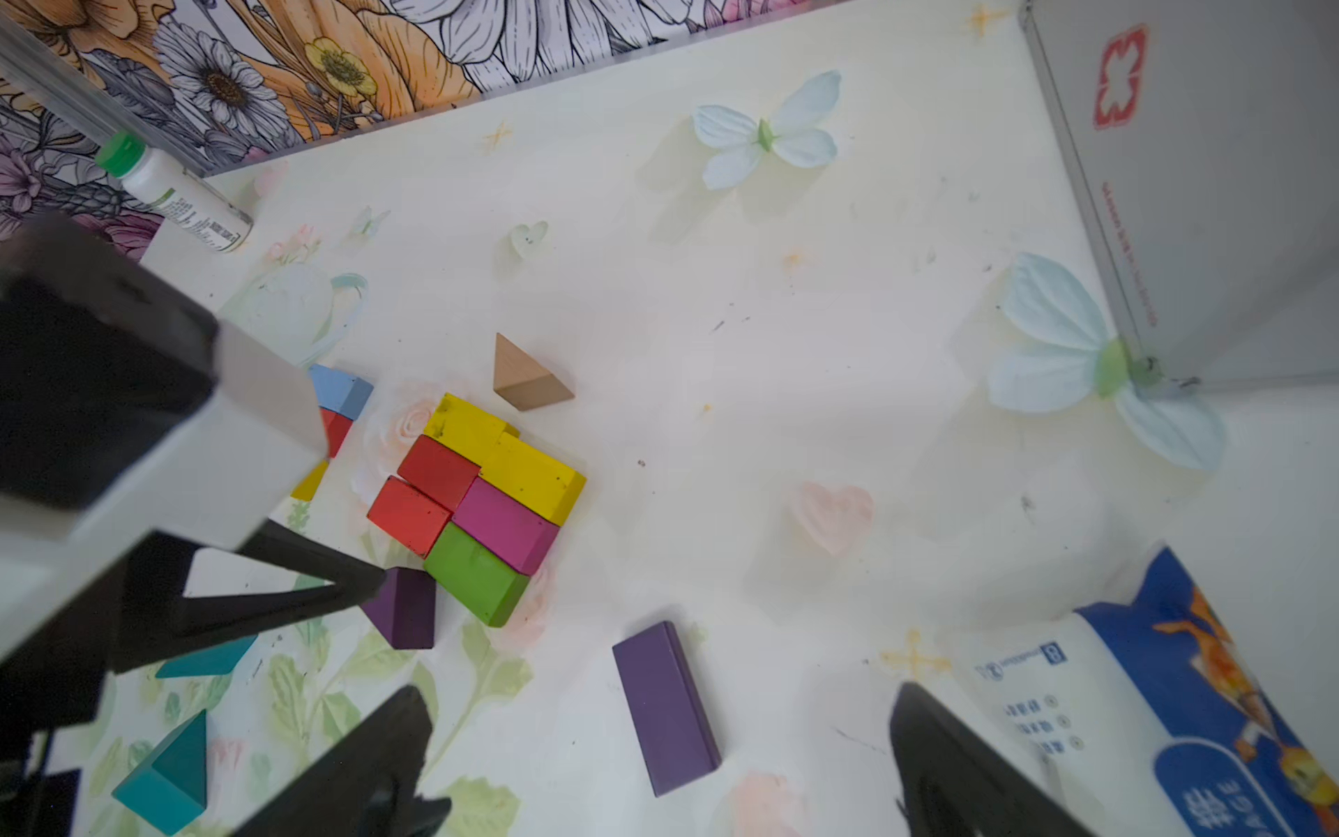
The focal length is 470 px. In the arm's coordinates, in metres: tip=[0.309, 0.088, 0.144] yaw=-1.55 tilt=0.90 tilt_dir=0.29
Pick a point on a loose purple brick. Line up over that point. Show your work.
Loose purple brick: at (662, 706)
Spot straight below the gripper: (755, 672)
Offset right in the image ≈ -0.040 m
Offset up in the image ≈ -0.013 m
Image right, in the arm's axes = (cos(yaw), sin(yaw)) = (cos(-1.55), sin(-1.55)) = (0.021, -1.000)
Image up, in the arm's axes = (-sin(yaw), cos(yaw)) = (1.000, 0.021)
Move = offset right × image right + offset up × image up = -0.040 × (0.021, -1.000) + (-0.013) × (1.000, 0.021) = (-0.014, 0.040) m
Goal = tip + move = (0.309, 0.088) + (-0.014, 0.040) = (0.295, 0.128) m
Distance to move = √((-0.014)² + 0.040²) = 0.042 m
Already lined up (within 0.02 m)? 0.042 ≥ 0.02, so no
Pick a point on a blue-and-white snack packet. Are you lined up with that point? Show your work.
Blue-and-white snack packet: at (1159, 724)
Spot straight below the gripper: (755, 672)
Offset right in the image ≈ 0.126 m
Offset up in the image ≈ -0.010 m
Image right, in the arm's axes = (cos(yaw), sin(yaw)) = (cos(-1.55), sin(-1.55)) = (0.021, -1.000)
Image up, in the arm's axes = (-sin(yaw), cos(yaw)) = (1.000, 0.021)
Move = offset right × image right + offset up × image up = 0.126 × (0.021, -1.000) + (-0.010) × (1.000, 0.021) = (-0.007, -0.126) m
Goal = tip + move = (0.309, 0.088) + (-0.007, -0.126) = (0.302, -0.038) m
Distance to move = √((-0.007)² + (-0.126)²) = 0.126 m
Lined up (within 0.02 m)? 0.126 ≥ 0.02, so no
